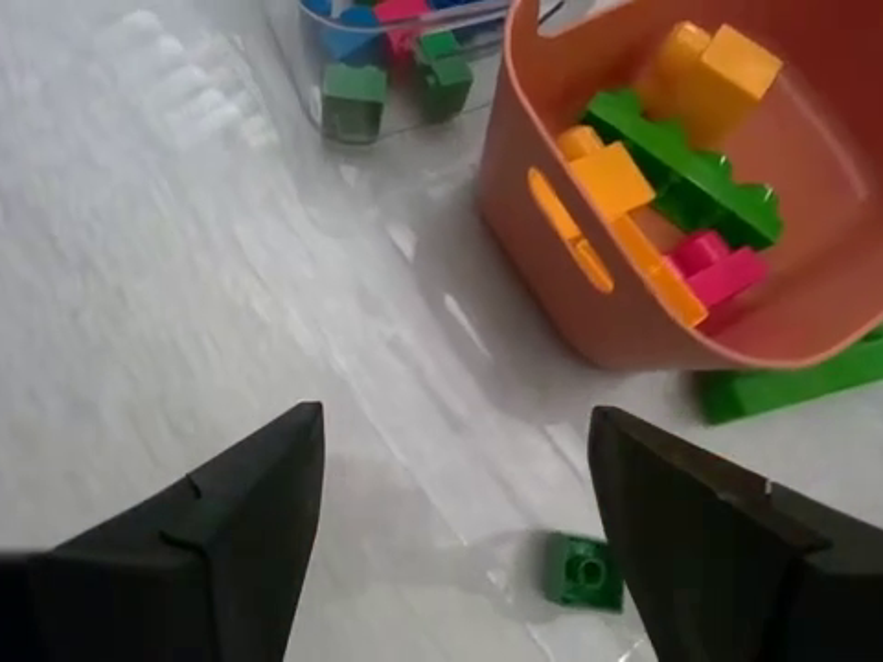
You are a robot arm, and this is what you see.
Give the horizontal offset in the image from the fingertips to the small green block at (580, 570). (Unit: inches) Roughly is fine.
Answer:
That's 3 in right.
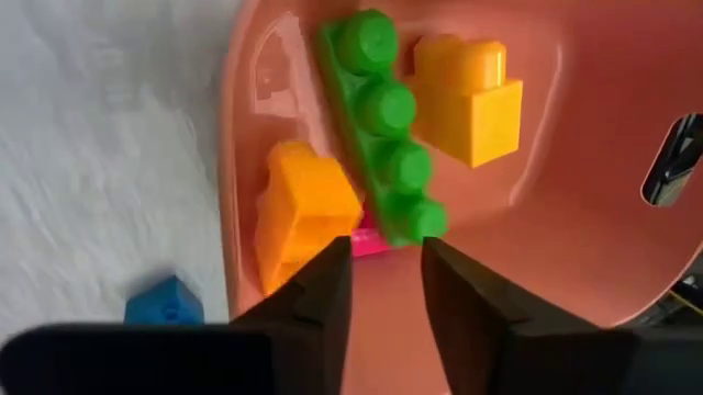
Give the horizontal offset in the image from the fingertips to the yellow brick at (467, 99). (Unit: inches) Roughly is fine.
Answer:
That's 2 in right.
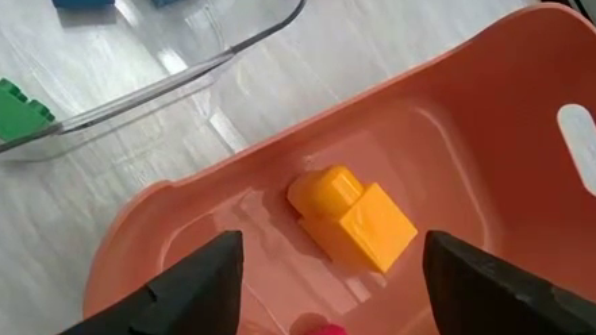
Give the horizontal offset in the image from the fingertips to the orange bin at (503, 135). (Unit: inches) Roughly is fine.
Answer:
That's 5 in right.
